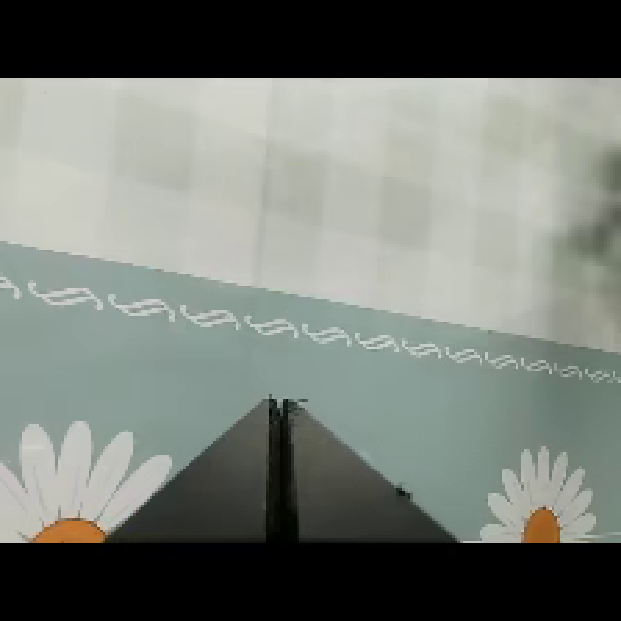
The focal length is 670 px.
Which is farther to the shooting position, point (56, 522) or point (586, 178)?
point (586, 178)

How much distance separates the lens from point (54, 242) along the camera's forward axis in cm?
28.4

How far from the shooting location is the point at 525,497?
0.436 metres

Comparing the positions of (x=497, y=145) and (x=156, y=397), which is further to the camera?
(x=497, y=145)

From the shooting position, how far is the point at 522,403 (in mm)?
438

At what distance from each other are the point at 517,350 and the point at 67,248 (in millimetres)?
292

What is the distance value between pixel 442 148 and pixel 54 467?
0.936 ft

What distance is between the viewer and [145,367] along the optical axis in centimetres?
30.3

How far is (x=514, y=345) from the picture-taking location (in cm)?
43.6

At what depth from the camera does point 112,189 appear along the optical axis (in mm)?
298

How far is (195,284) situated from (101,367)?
0.195 feet

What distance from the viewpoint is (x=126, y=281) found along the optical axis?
0.300m

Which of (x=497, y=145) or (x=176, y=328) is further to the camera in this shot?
(x=497, y=145)

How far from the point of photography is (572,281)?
1.544ft

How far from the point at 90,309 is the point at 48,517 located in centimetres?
8.9

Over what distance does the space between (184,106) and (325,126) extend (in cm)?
8.2

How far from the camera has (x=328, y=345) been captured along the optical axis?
1.174ft

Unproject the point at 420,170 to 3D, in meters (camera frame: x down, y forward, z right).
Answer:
(-0.090, 0.397, 0.078)

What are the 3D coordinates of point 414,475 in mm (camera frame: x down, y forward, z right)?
(89, 386, 72)

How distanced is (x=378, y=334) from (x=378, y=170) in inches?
3.68

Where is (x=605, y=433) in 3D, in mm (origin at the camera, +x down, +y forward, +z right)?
(82, 484, 230)
